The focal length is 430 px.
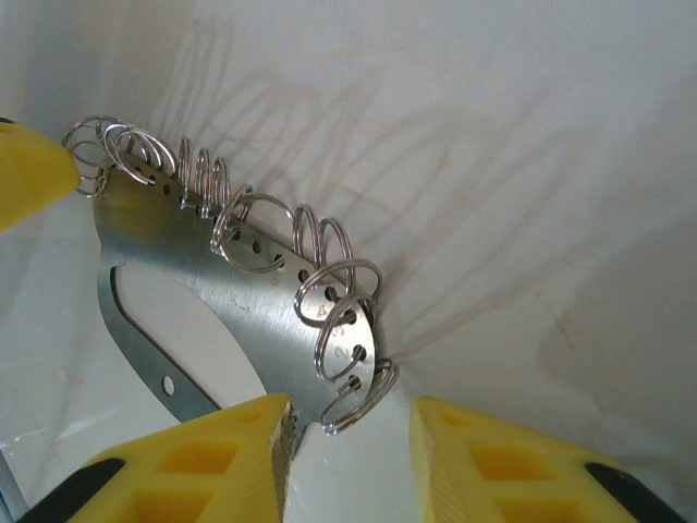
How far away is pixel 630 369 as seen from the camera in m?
0.081

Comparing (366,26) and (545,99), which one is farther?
(366,26)

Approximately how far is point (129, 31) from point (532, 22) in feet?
0.521

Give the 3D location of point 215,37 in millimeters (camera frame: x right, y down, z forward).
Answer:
(-44, -76, 144)

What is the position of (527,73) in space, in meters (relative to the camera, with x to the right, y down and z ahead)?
(0.038, -0.040, 0.090)

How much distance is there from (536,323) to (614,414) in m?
0.022

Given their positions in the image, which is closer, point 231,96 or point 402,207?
point 402,207

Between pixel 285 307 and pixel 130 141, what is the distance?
10.5 cm

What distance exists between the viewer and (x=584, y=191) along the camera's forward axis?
85mm

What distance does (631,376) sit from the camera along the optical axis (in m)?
0.081

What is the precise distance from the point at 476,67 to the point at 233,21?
86mm

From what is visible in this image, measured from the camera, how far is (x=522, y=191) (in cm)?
9.1

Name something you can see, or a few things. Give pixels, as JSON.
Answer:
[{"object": "keyring", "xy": [254, 233]}, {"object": "end ring", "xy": [362, 399]}]

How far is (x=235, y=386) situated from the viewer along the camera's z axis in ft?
0.472

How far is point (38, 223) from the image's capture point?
228mm

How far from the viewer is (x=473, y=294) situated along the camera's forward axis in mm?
98

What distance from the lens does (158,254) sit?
0.542 feet

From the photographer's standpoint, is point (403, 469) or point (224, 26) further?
point (224, 26)
